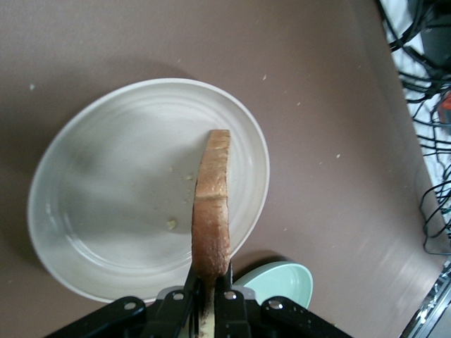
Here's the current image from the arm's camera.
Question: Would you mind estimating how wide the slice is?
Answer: 1.8 centimetres

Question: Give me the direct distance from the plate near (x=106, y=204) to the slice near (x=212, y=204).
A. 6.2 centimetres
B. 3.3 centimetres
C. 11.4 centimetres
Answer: C.

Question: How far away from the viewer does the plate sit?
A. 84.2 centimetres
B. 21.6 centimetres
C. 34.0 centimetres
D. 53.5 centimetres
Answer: B.

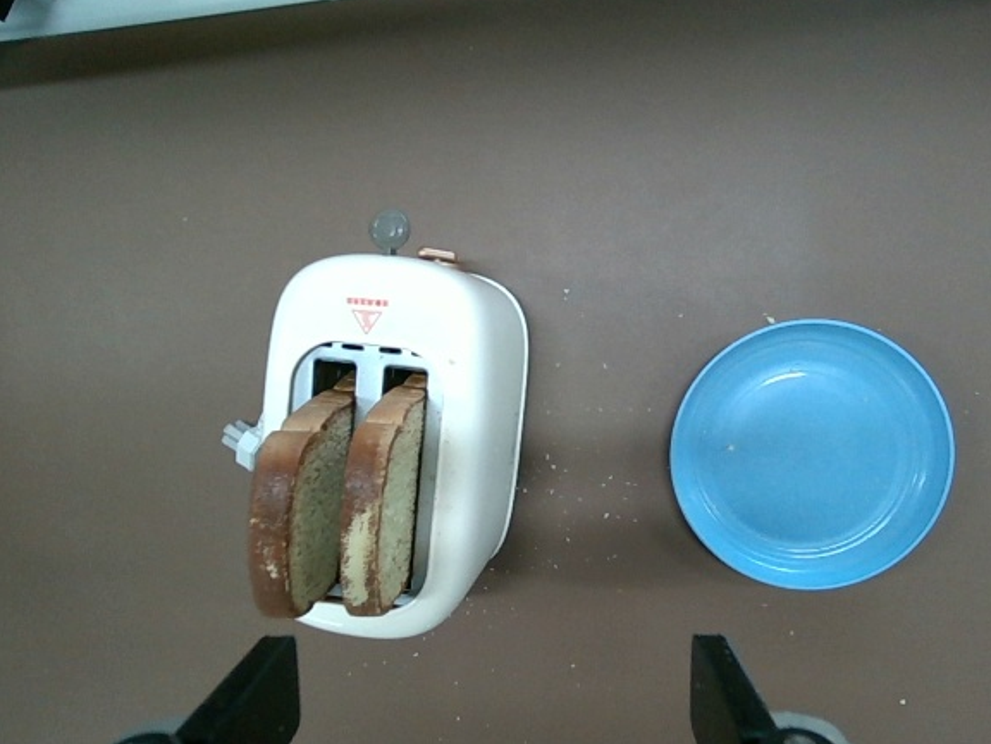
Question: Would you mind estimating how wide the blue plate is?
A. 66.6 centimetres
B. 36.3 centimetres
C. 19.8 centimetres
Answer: C.

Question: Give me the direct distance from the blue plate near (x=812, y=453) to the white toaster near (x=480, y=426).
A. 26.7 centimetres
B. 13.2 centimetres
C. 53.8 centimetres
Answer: A.

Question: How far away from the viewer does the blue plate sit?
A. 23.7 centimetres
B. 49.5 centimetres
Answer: B.

